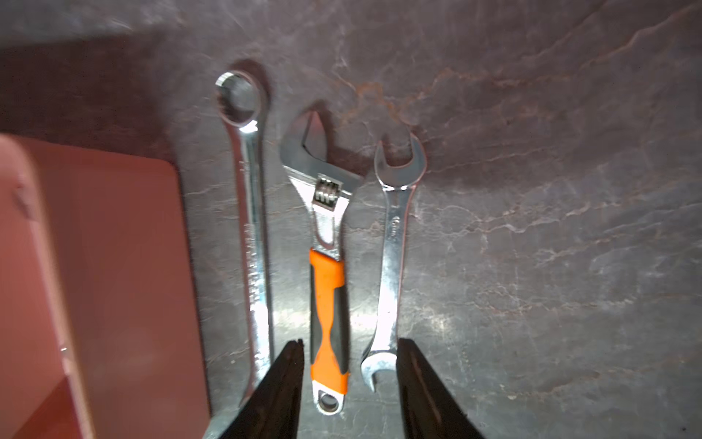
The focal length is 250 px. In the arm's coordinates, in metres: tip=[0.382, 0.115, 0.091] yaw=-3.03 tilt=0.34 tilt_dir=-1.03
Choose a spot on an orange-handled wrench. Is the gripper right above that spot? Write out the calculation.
Orange-handled wrench: pixel (329, 296)
Where the gripper would land: (365, 270)
Error right in the image: about -0.024 m
Error up in the image: about -0.013 m
Image right, in the arm's axes = (cos(yaw), sin(yaw)) = (cos(-3.03), sin(-3.03)) = (-0.994, -0.111)
Image up, in the arm's axes = (-sin(yaw), cos(yaw)) = (0.111, -0.994)
Move = error right * image right + error up * image up = -0.024 * (-0.994, -0.111) + (-0.013) * (0.111, -0.994) = (0.022, 0.016) m
Target = tip + move = (0.382, 0.115) + (0.022, 0.016) = (0.404, 0.131) m
Distance to move = sqrt(0.022^2 + 0.016^2) = 0.027 m
Lined up (within 0.02 m)? 0.027 >= 0.02, so no
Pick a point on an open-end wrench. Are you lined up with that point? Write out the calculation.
Open-end wrench: pixel (393, 247)
Where the gripper would land: (365, 270)
Error right in the image: about 0.019 m
Error up in the image: about 0.019 m
Image right, in the arm's axes = (cos(yaw), sin(yaw)) = (cos(-3.03), sin(-3.03)) = (-0.994, -0.111)
Image up, in the arm's axes = (-sin(yaw), cos(yaw)) = (0.111, -0.994)
Move = error right * image right + error up * image up = 0.019 * (-0.994, -0.111) + 0.019 * (0.111, -0.994) = (-0.017, -0.021) m
Target = tip + move = (0.382, 0.115) + (-0.017, -0.021) = (0.365, 0.094) m
Distance to move = sqrt((-0.017)^2 + (-0.021)^2) = 0.027 m
Lined up (within 0.02 m)? 0.027 >= 0.02, so no
